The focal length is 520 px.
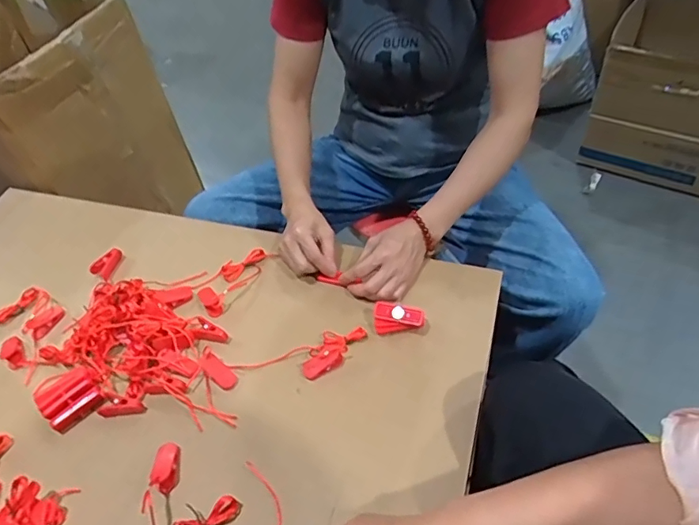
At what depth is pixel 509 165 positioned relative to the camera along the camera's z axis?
791 millimetres

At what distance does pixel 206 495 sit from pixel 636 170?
133.3 centimetres

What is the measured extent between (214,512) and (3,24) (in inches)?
46.39

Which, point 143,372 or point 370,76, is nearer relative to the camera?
point 143,372

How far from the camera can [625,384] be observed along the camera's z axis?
3.342ft

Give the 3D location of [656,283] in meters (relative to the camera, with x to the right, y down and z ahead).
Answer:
(0.678, 0.046, 1.137)

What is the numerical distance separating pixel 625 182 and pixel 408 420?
1114 millimetres

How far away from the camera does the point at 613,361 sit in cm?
103.7

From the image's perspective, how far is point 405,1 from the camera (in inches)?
27.17

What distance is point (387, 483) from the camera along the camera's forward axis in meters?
0.519

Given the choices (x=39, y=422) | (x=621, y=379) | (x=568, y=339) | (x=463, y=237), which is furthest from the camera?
(x=621, y=379)

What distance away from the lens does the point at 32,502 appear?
507mm

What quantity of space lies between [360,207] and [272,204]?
0.524 feet

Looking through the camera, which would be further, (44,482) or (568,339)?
(568,339)

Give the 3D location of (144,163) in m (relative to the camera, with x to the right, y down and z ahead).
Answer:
(-0.427, -0.207, 1.073)

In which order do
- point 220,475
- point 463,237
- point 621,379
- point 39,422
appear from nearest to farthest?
1. point 220,475
2. point 39,422
3. point 463,237
4. point 621,379

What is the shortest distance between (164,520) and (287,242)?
34.7 cm

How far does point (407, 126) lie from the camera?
0.811 metres

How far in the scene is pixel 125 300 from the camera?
645mm

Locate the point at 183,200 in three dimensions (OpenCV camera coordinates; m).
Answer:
(-0.377, -0.140, 1.166)

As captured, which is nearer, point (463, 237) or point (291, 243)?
point (291, 243)

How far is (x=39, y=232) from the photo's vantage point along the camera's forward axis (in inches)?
32.09

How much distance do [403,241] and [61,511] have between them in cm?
47.5
